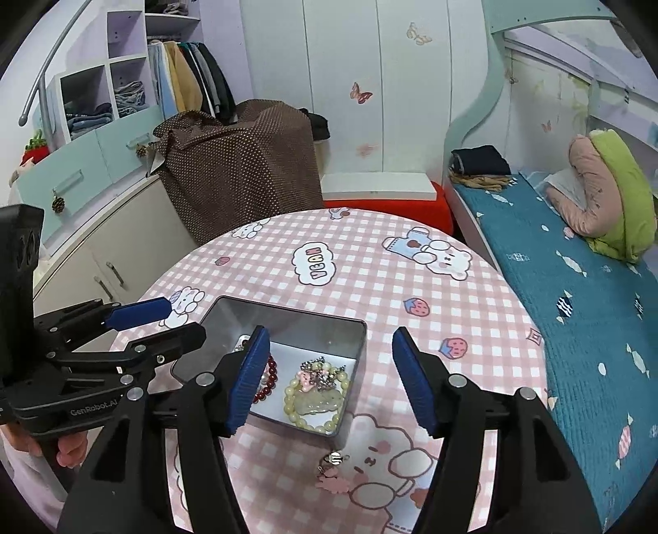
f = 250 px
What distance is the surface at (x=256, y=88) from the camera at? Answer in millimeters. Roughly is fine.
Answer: 1164
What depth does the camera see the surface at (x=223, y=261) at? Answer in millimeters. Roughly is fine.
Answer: 390
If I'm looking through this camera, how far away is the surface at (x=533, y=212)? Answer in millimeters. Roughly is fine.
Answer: 911
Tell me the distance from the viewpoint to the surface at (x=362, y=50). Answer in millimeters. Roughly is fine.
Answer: 980
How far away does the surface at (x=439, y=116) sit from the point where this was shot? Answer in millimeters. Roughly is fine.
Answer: 1151
